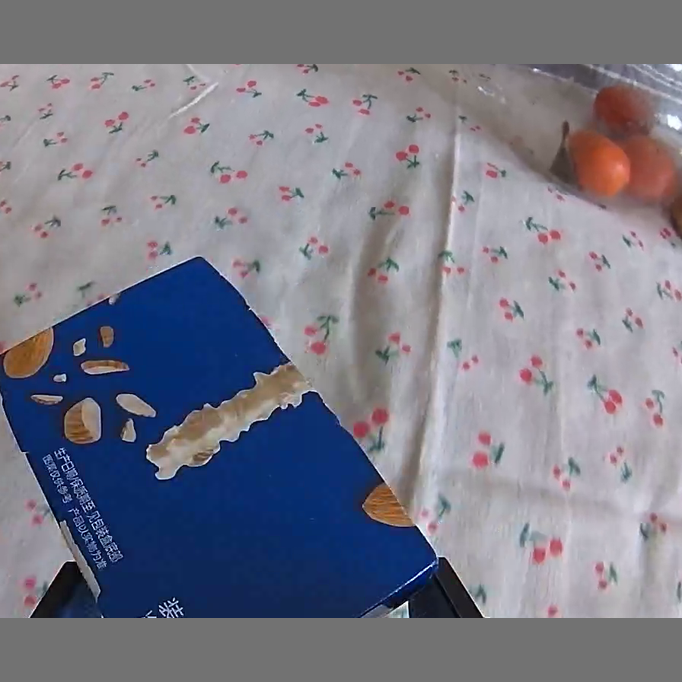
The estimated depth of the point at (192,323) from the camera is 110 mm.
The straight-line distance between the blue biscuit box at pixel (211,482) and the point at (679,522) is 205 mm.
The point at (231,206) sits 241 mm from the camera.
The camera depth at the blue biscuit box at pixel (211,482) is 92 mm.
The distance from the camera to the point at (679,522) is 194 mm.
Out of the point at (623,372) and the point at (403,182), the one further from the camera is the point at (403,182).
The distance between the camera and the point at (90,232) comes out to 225 mm.
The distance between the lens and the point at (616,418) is 213 mm.
